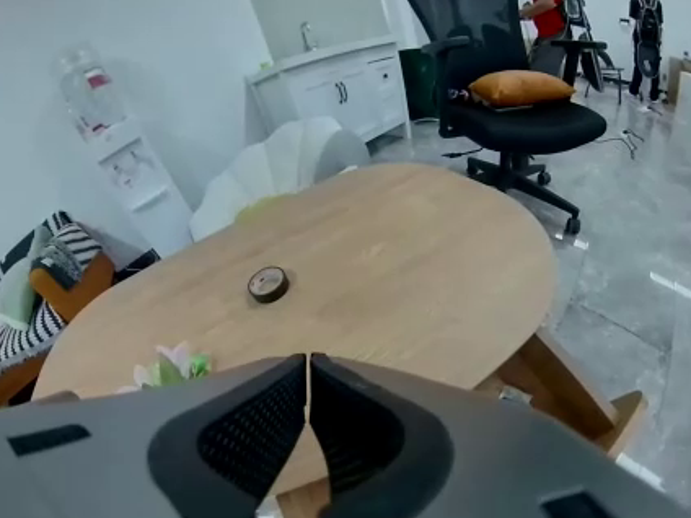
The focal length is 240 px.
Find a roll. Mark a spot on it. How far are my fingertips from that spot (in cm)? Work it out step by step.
Where the fingertips would meet: pixel (297, 352), depth ≈ 10.7 cm
Roll: pixel (269, 284), depth ≈ 33.1 cm
Forward = object depth − fingertip depth = 33.1 − 10.7 = 22.4 cm
Right of the fingertips ≈ -5.1 cm
Down from the fingertips ≈ 1.2 cm
Total distance = √(forward² + right² + down²) = √(22.4² + (-5.1)² + 1.2²) = 23.0 cm
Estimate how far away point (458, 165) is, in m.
1.30
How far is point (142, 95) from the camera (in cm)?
113.0
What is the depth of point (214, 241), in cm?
50.6
